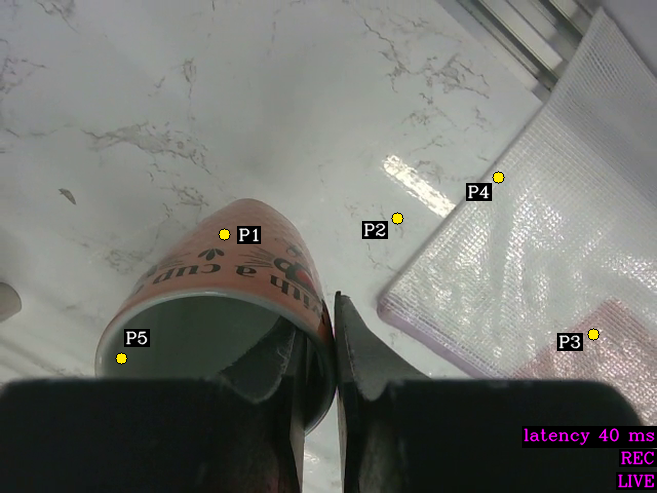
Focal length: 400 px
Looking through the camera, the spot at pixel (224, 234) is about 13.0cm away.
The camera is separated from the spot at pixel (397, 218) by 25.5cm.
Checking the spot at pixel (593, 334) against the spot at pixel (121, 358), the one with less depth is the spot at pixel (121, 358).
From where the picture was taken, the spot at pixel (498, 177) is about 24.3cm away.
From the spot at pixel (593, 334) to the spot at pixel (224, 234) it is 27.2cm.
